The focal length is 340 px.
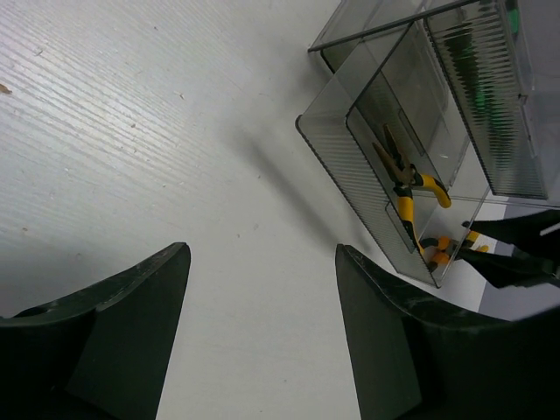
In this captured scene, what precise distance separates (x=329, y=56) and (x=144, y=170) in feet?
0.67

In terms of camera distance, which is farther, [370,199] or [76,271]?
[370,199]

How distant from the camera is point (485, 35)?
23.7cm

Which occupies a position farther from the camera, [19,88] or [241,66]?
[241,66]

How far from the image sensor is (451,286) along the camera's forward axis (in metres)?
0.61

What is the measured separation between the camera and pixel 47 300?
214mm

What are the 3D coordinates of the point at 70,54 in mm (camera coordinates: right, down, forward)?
(-123, -96, 206)

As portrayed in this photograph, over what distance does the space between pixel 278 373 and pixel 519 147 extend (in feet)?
1.04

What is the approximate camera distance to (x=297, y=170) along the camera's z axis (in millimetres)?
337

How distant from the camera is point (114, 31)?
0.721ft

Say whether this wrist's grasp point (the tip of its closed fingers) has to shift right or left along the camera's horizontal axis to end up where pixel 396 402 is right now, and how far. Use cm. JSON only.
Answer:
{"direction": "right", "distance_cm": 3.4}

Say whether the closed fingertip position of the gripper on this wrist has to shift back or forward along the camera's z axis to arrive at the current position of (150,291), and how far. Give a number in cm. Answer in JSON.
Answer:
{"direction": "back", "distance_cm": 4.4}

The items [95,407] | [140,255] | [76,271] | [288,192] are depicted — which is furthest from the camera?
[288,192]

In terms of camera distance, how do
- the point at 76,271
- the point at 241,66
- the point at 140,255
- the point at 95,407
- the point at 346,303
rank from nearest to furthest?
the point at 95,407 < the point at 346,303 < the point at 76,271 < the point at 140,255 < the point at 241,66

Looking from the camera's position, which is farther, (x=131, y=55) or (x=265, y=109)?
(x=265, y=109)

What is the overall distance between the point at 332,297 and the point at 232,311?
13.8cm

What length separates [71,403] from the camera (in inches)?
2.76

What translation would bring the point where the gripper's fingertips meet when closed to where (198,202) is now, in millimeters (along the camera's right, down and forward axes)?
(-54, -25, 124)

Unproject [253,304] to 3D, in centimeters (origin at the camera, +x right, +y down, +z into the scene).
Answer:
(-1.9, 8.6, 32.2)

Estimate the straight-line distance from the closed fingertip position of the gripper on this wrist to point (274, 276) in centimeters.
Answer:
19.1

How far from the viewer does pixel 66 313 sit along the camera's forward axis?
73 mm

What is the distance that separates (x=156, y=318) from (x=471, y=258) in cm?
50.0

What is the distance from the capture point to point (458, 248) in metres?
0.55

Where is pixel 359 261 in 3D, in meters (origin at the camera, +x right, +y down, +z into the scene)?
(0.030, 0.017, 0.119)

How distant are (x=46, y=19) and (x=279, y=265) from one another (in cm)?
25.6

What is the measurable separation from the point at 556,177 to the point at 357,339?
36.4 centimetres

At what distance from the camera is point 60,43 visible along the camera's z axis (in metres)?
0.20
